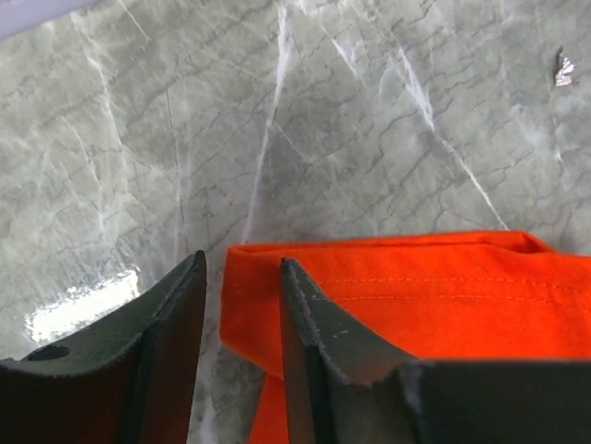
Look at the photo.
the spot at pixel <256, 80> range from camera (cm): 17.1
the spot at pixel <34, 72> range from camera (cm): 15.7
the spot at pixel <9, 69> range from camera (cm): 15.5
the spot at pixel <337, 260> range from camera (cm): 17.2
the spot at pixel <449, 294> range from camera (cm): 17.7
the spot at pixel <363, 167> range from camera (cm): 17.8
